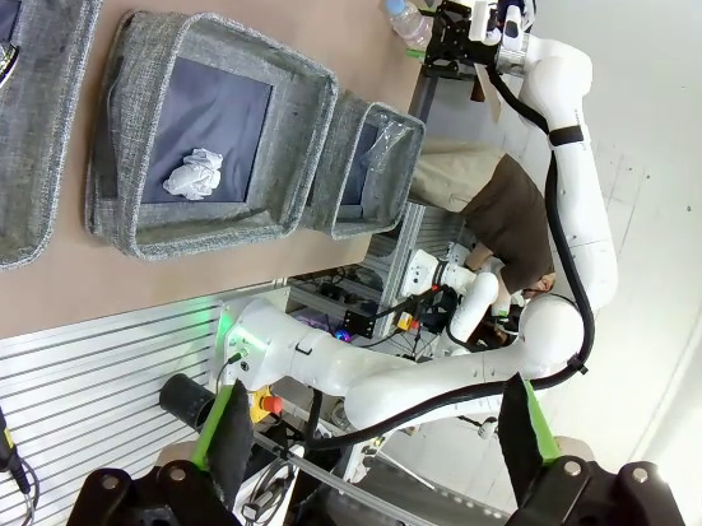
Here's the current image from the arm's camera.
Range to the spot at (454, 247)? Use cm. 240.5 cm
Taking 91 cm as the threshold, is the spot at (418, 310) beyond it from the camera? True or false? true
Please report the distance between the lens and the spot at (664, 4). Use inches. 82.7 in
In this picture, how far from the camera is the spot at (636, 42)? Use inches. 97.4 in
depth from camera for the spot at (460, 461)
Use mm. 3468 mm
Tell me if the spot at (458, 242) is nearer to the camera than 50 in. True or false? false
